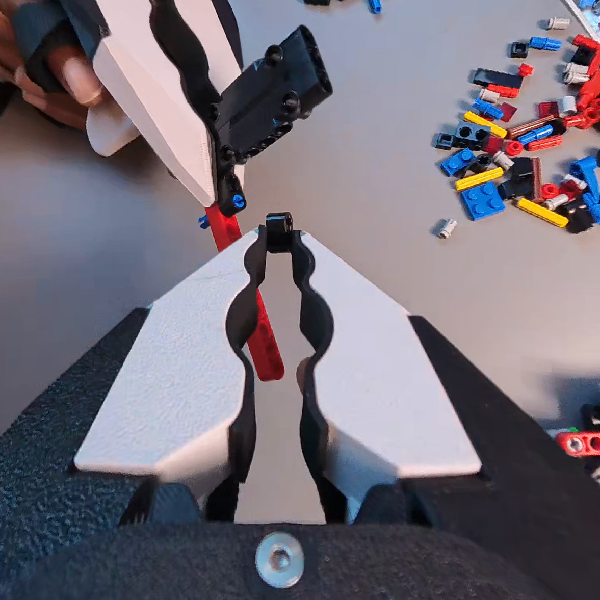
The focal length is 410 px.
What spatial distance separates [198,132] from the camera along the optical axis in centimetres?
14.2

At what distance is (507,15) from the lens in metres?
0.224

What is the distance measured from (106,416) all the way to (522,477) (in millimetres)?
68

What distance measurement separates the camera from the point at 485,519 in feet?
0.199

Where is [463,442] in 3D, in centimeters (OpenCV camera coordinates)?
(2.7, 2.3, 7.0)

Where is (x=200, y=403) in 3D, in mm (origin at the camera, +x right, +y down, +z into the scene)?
(-18, 18, 74)

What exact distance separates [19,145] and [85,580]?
28.4 cm

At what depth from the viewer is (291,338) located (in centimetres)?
21.1

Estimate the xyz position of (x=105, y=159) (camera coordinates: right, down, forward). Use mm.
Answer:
(-119, -87, 239)

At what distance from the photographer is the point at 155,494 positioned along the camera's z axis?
6.2 centimetres

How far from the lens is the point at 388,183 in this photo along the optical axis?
8.57 inches

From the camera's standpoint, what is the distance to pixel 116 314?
223 mm

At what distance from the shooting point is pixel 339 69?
23.1 cm

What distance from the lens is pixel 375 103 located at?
0.226 meters
